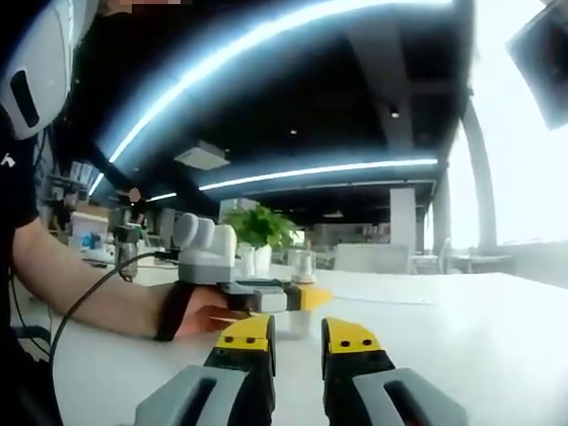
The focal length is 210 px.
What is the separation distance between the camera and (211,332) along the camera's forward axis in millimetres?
256

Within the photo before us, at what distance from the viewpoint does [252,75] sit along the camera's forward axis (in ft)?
7.358

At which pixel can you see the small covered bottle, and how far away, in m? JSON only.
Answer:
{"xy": [302, 268], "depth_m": 0.277}

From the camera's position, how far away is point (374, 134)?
307.1 cm

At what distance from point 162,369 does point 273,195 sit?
5.659 metres

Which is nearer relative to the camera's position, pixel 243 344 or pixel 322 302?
pixel 243 344

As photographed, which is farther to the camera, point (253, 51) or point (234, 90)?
point (234, 90)

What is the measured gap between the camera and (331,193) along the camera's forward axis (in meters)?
5.489

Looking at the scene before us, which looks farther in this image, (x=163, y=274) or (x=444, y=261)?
(x=444, y=261)

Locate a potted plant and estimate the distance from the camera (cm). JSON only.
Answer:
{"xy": [261, 231], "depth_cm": 97.8}

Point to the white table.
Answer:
[479, 341]

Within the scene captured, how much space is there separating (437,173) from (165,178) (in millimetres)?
6622

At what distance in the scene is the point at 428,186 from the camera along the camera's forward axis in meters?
4.484

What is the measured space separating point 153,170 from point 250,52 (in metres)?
3.989

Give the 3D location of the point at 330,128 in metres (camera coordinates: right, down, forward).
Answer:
(0.694, -1.321, 3.107)

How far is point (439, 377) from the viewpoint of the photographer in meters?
0.117

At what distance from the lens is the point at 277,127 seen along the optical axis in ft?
10.586

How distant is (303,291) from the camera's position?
0.799ft

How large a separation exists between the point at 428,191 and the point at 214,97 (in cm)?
537.5

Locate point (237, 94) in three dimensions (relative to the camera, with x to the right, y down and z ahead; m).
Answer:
(-0.663, -1.601, 2.573)
